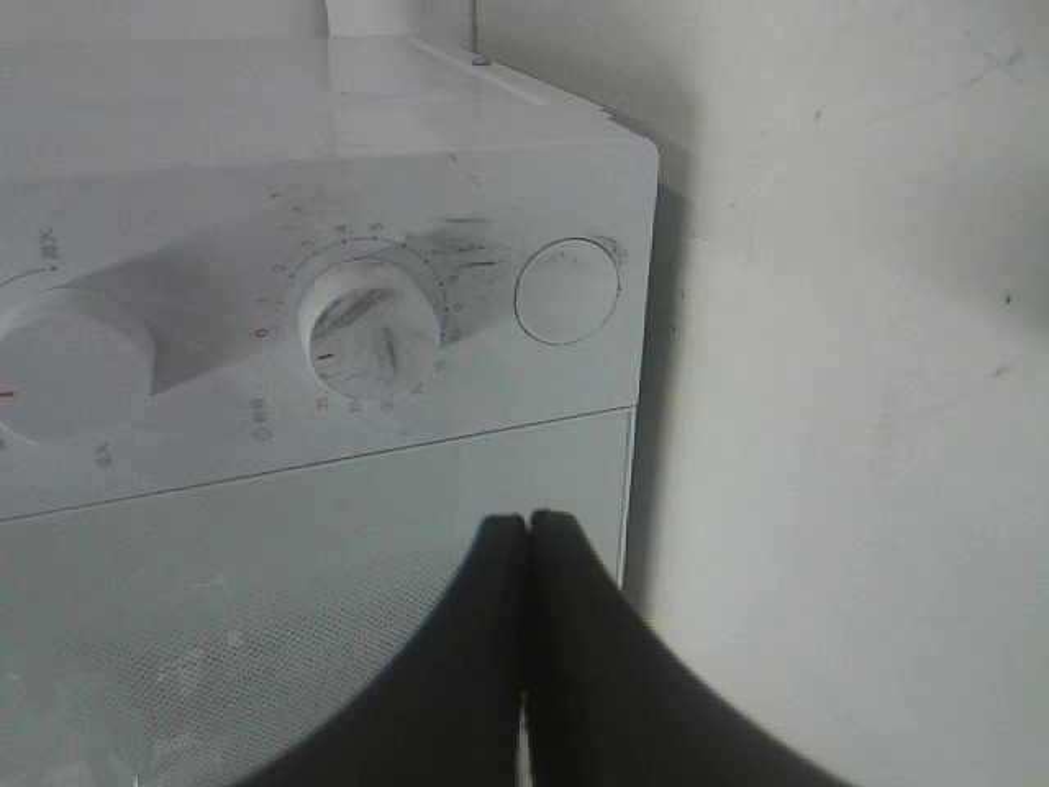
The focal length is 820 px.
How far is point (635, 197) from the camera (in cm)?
25.0
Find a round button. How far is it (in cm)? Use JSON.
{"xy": [566, 295], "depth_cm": 25.6}
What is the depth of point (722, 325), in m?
0.259
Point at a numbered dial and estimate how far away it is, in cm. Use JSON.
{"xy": [369, 327], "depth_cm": 21.9}
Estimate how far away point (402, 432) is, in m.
0.257
